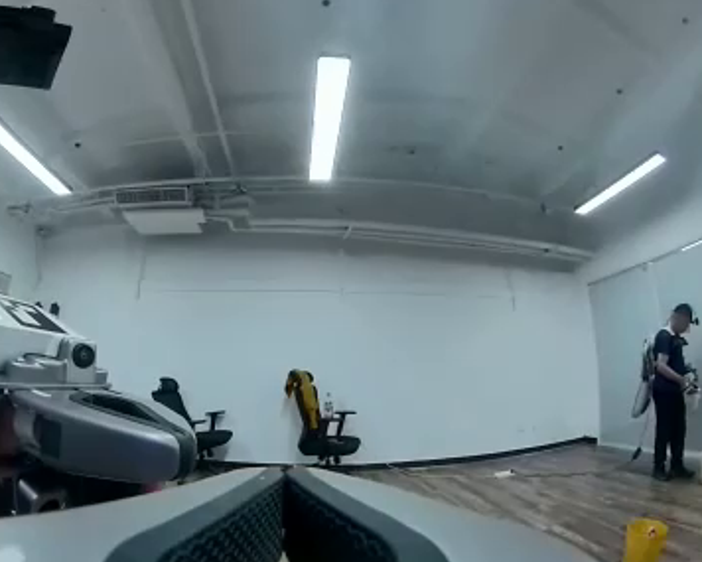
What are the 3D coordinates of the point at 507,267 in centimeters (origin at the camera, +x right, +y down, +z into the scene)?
(227.1, -23.1, 427.3)

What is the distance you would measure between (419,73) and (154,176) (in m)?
3.13

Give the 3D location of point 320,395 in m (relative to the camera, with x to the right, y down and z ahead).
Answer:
(-0.325, 1.315, 3.279)

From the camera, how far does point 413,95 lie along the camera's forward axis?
9.418 ft

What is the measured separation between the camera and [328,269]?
3.77m

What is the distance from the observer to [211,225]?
367.2 cm

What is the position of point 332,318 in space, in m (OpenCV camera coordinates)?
(-0.219, 0.446, 3.583)

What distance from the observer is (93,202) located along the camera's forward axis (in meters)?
2.82

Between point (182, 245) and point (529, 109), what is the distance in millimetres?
4448

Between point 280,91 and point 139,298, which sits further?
point 139,298

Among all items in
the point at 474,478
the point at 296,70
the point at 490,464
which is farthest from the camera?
the point at 490,464

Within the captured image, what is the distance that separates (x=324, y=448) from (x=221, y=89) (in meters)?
3.53

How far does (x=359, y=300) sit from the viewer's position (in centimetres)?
371.4

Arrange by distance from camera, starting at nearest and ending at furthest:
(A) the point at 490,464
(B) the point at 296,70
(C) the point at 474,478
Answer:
(B) the point at 296,70 → (C) the point at 474,478 → (A) the point at 490,464

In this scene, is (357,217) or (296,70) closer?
(296,70)

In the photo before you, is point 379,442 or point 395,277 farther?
point 395,277

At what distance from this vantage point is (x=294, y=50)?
2192 mm

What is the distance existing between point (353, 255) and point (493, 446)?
3.09 m

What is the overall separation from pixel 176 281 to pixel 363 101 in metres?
2.98

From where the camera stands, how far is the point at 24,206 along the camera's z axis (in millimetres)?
2240

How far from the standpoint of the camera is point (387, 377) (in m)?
3.49

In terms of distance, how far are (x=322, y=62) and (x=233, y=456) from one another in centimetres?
372.6

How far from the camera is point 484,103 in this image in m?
2.96
